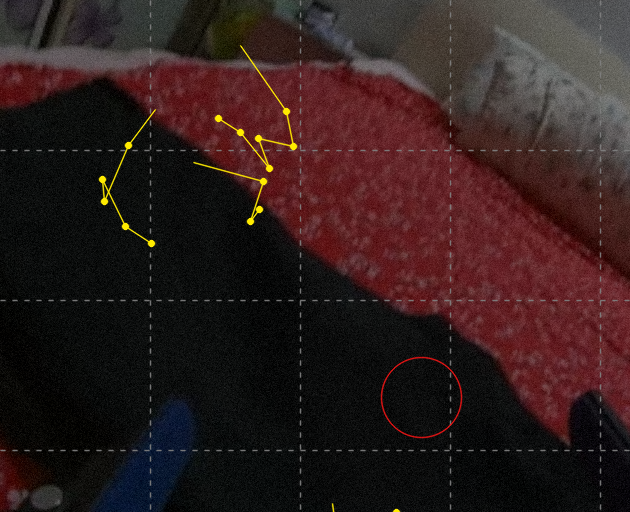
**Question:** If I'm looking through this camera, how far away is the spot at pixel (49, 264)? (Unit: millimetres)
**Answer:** 172 millimetres.

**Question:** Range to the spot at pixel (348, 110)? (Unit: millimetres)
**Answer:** Looks like 800 millimetres.

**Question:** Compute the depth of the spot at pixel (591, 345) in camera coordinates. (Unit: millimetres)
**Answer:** Roughly 533 millimetres from the viewpoint.

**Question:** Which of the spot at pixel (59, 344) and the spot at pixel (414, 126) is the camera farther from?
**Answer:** The spot at pixel (414, 126).

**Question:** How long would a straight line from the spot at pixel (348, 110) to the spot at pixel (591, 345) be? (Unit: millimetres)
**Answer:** 549 millimetres or so.

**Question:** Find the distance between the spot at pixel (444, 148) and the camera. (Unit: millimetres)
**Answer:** It's 1005 millimetres away.

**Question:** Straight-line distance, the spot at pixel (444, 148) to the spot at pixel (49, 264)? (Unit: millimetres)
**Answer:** About 952 millimetres apart.

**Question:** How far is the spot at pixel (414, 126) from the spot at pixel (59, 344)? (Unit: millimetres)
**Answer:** Just about 981 millimetres.

